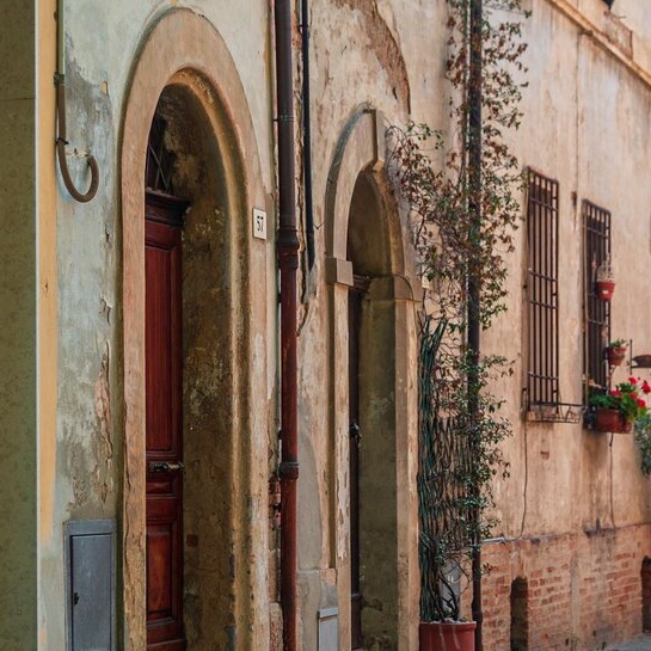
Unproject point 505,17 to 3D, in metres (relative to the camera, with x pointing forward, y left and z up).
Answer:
(12.55, -1.16, 1.98)

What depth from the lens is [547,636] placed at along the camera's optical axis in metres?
13.0

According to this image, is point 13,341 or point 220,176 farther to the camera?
point 220,176

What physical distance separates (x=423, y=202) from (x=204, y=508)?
2.88 meters

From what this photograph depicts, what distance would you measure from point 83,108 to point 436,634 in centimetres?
454

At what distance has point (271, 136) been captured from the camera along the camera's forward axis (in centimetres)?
901

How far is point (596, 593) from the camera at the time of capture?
14.5 m

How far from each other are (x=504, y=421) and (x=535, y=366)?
3.34 ft

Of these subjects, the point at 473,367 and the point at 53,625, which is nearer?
the point at 53,625

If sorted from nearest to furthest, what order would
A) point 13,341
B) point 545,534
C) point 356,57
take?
1. point 13,341
2. point 356,57
3. point 545,534

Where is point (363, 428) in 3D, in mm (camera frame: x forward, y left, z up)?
(10641, -208, -559)

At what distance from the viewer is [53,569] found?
679 centimetres

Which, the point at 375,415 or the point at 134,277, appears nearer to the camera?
the point at 134,277

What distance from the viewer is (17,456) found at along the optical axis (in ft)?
21.9

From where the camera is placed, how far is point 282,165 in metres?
9.01

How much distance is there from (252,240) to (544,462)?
16.8 ft

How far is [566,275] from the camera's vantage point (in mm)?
13952

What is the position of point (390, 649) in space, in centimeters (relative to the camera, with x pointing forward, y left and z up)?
(1047, -35, -173)

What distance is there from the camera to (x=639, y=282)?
16409 millimetres

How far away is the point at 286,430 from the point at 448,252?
2516 millimetres

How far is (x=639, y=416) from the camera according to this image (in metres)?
14.7

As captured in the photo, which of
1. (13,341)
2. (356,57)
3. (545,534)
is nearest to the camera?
(13,341)

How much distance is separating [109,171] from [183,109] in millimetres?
1093
